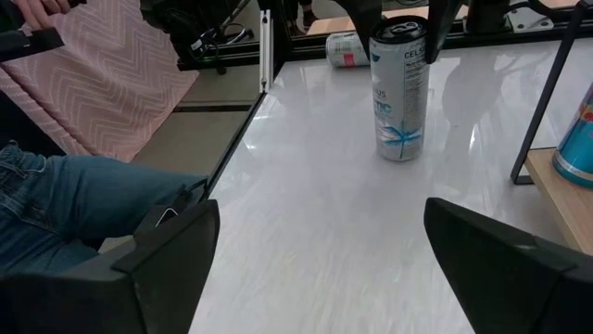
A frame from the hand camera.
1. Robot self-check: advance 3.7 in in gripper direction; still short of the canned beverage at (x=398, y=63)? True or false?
True
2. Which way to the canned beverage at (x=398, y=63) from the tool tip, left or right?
right
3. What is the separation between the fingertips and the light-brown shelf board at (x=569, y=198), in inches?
10.2
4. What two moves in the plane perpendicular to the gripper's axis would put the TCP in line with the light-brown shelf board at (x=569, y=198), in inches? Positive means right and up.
(8.6, -2.2)
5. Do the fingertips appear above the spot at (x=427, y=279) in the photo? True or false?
True
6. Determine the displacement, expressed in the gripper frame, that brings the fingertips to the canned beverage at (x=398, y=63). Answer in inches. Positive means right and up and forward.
(3.4, 1.9, 7.9)
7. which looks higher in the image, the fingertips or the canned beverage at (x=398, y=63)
The canned beverage at (x=398, y=63)
